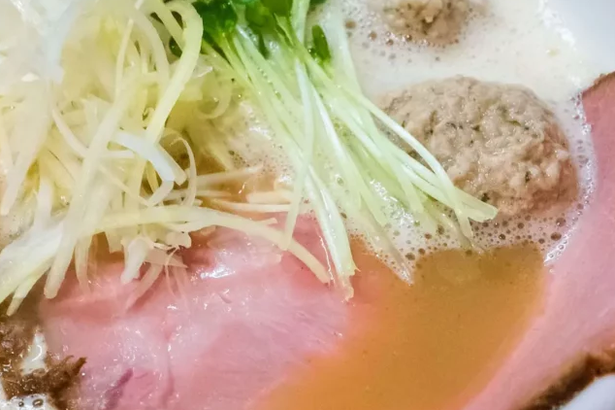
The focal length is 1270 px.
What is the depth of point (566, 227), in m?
0.223
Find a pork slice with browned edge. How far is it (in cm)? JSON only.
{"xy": [588, 319], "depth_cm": 19.6}
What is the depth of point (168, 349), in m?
0.215
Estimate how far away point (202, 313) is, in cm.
21.9
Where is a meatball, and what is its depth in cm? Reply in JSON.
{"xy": [492, 142], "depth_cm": 22.3}
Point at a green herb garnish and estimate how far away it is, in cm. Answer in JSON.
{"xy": [305, 68], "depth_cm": 24.1}
